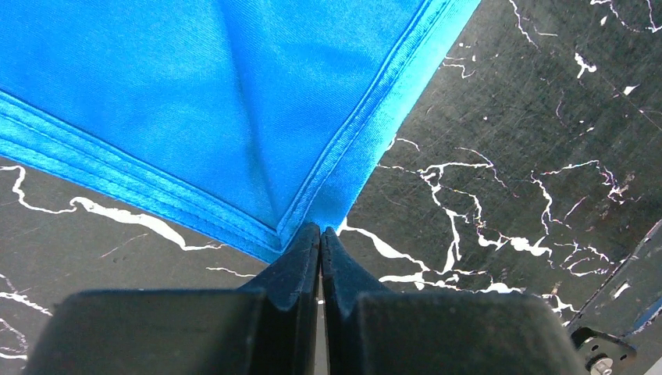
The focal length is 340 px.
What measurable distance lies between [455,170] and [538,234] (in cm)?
7.9

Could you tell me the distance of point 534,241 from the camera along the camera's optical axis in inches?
8.02

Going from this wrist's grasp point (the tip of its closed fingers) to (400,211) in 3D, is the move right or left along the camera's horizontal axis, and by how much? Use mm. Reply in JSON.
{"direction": "right", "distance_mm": 41}

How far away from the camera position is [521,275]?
214 mm

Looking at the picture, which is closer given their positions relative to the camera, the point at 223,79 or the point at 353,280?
the point at 353,280

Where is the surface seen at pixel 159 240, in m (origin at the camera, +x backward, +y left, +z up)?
(-0.153, 0.075, -0.023)

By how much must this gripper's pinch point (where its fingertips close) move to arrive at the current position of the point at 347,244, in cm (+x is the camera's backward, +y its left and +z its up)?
(-2.7, -1.4, -1.1)

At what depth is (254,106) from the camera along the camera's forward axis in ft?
0.445

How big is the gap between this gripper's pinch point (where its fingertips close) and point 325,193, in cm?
1.8

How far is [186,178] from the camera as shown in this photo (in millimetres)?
142

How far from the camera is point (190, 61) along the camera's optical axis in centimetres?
12.6

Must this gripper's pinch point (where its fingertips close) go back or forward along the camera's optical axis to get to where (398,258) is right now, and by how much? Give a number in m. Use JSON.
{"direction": "forward", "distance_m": 0.038}

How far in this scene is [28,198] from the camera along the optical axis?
13.5cm

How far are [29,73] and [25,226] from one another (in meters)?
0.064

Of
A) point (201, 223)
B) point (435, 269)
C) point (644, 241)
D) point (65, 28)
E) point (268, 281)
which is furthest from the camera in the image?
point (644, 241)

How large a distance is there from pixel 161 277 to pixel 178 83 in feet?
0.302

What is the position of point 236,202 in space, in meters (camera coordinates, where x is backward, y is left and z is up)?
(-0.151, 0.039, -0.005)

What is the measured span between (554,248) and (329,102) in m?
0.174

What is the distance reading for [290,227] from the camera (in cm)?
15.7

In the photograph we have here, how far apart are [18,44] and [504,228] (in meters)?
0.234

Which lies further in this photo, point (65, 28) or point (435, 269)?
point (435, 269)

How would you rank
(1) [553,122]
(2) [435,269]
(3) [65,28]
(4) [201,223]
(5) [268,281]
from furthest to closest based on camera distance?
(2) [435,269] → (1) [553,122] → (4) [201,223] → (3) [65,28] → (5) [268,281]

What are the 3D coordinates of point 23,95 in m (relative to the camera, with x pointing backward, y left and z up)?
(-0.118, 0.107, 0.034)

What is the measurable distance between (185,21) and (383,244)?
5.35 inches

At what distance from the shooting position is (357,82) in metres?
0.138

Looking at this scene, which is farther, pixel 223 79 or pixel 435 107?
pixel 435 107

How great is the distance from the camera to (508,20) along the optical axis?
5.74 inches
